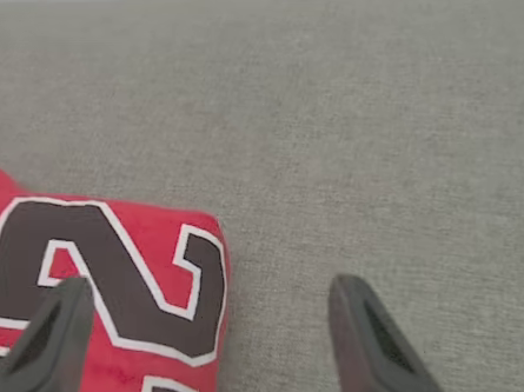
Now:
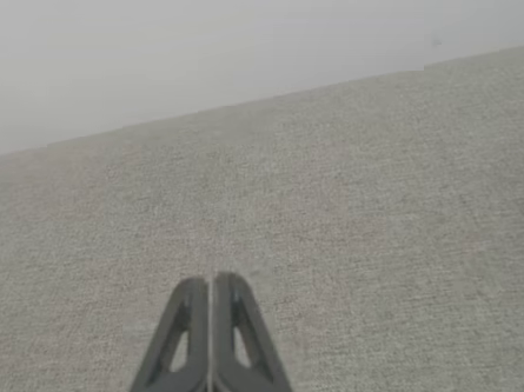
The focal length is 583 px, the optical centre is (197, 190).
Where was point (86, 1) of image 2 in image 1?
out of view
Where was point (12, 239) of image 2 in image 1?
[57, 129]
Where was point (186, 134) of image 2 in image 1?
[268, 33]
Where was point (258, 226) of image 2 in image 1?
[320, 185]
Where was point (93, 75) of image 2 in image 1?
out of view
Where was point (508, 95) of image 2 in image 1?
out of view
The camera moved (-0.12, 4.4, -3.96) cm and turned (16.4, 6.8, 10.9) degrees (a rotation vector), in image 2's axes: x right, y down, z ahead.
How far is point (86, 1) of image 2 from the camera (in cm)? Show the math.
Same point in image 1: out of view, so can't triangulate
Estimated depth ≈ 57.9 cm
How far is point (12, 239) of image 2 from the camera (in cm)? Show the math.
Same point in image 1: (57, 129)
Lens distortion: small
Corrected for the turn = (57, 129) rotated by (-16.4, -6.8, -10.9) degrees = (-15, 334)
Parallax in y = 334 - 239 = 95 px
Pixels from centre = 334 - 190 = 144 px
Depth = (focal length * move down - pixels from centre * move ahead) / parallax = (583 * 4.4 - 144 * (-3.96)) / 95 = (2565.2 - (-570.24)) / 95 = 3135.44 / 95 = 33.0 cm
